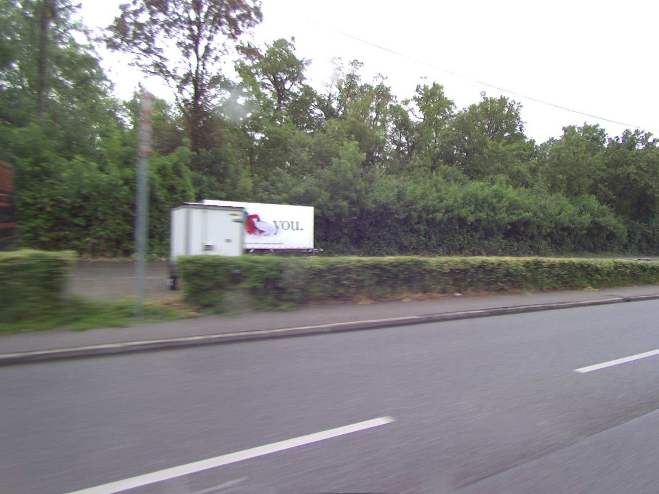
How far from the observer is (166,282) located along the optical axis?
1008 centimetres

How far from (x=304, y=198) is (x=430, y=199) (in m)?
10.6

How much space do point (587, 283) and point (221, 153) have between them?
19.1 meters

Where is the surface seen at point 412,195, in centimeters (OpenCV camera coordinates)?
(633, -378, 3057)

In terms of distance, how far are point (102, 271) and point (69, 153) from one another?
29.9ft

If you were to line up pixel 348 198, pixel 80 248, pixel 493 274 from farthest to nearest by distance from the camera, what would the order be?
pixel 348 198
pixel 80 248
pixel 493 274

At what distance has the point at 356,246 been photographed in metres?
29.6

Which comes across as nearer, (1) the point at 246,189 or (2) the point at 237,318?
(2) the point at 237,318

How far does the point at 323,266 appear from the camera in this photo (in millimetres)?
8642

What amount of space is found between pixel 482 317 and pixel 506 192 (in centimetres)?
2994

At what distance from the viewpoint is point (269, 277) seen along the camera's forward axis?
8.17m

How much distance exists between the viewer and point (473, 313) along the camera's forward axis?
8631mm

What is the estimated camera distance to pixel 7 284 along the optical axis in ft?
20.6

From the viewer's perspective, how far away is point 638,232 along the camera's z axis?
61.5 metres

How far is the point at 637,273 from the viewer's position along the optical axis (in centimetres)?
1544

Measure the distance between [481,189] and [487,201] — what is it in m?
1.18

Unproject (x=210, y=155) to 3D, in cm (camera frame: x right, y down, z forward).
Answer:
(-669, -498, 2347)

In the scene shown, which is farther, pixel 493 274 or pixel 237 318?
pixel 493 274

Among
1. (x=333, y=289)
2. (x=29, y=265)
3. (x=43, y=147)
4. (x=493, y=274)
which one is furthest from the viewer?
(x=43, y=147)

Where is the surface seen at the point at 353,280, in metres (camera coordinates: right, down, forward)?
(0.54, 0.73, 9.07)

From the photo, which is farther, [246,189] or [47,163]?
[246,189]

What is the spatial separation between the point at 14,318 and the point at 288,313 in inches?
160

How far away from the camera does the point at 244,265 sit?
312 inches
